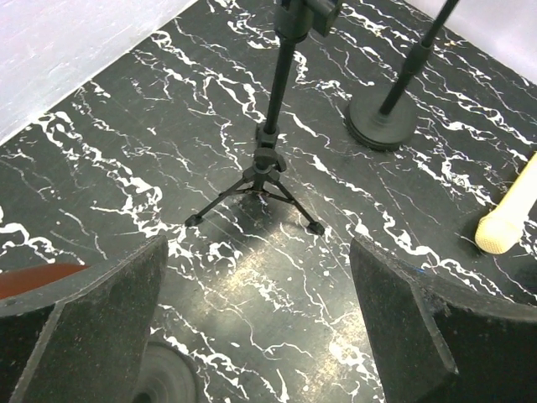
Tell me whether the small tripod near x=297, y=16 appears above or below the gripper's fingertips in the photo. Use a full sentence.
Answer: The small tripod near x=297, y=16 appears above the gripper's fingertips in the photo.
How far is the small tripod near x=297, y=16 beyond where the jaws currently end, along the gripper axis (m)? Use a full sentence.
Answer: Depth-wise, along the approach, the small tripod near x=297, y=16 lies in front of the fingers by 0.109 m.
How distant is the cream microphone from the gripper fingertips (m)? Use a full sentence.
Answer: The distance from the fingertips to the cream microphone is 0.416 m.
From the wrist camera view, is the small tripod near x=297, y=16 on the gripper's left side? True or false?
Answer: false
